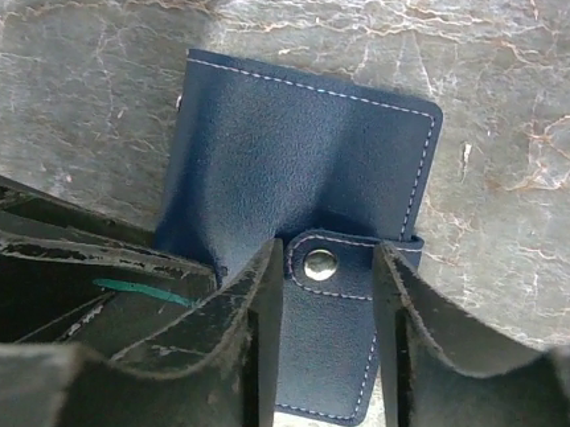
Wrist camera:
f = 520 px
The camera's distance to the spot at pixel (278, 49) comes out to sixteen centimetres.
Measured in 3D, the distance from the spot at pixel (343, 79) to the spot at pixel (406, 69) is two centimetres.
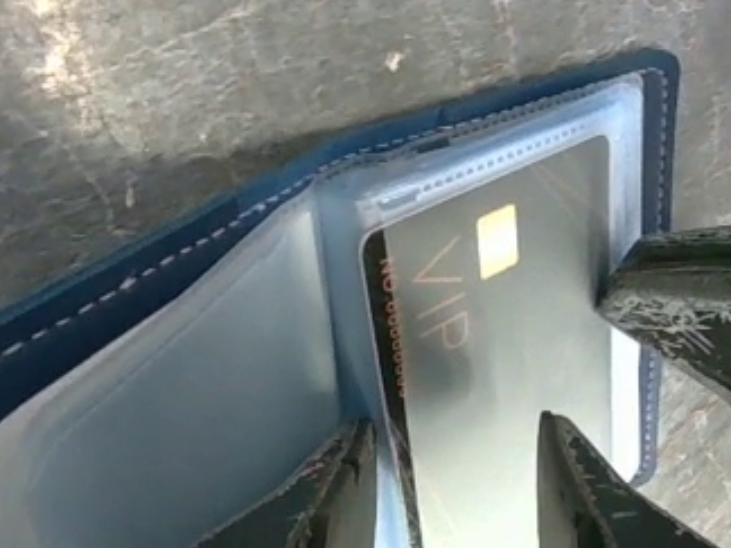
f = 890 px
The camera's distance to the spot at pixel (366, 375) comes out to fourteen centimetres.
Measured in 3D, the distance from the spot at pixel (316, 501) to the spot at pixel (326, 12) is seven centimetres.
